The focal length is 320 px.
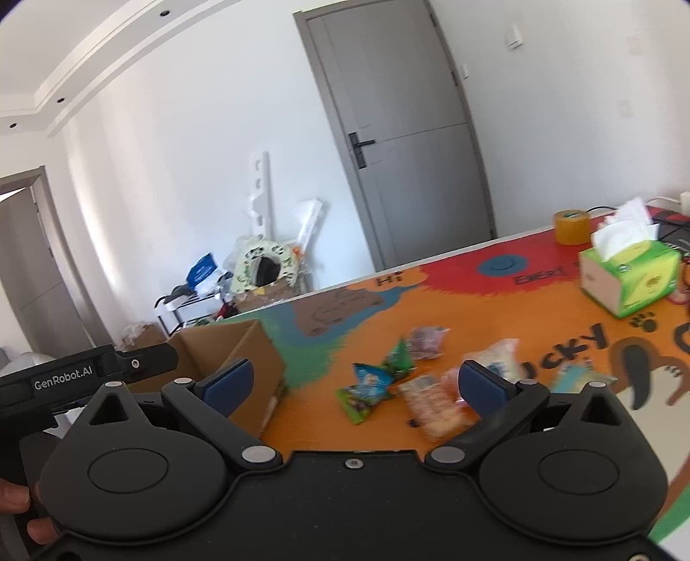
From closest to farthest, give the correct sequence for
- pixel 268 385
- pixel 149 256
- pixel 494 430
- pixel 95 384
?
pixel 494 430, pixel 95 384, pixel 268 385, pixel 149 256

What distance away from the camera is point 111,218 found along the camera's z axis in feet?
6.466

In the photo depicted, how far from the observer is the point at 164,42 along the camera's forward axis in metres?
1.472

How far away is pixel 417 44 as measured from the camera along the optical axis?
1559 millimetres

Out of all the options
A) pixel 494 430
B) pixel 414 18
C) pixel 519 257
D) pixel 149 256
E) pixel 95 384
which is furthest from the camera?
pixel 149 256

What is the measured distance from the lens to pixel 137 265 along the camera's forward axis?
212.0cm

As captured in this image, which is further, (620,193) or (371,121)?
(371,121)

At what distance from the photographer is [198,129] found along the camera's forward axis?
1.756m

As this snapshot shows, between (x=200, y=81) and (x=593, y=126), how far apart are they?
7.067 feet

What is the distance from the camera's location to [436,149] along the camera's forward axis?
182.6cm

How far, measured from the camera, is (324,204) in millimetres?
1956

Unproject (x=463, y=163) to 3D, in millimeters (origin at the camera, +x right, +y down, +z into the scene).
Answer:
(684, -766, 1853)

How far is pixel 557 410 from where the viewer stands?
7.2cm

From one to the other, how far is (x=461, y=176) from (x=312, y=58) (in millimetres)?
1201

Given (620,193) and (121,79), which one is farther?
(121,79)

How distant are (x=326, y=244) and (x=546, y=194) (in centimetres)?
133.7

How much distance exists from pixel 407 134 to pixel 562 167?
3.424 feet

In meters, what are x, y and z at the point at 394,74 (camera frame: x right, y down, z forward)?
(0.241, -1.277, 1.649)

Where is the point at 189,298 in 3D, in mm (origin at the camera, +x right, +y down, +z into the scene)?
(-1159, 94, 2066)

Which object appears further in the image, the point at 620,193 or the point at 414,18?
the point at 414,18

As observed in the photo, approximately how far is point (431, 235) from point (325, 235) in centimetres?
68.2

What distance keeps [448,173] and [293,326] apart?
1681mm

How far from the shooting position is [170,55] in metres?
1.520
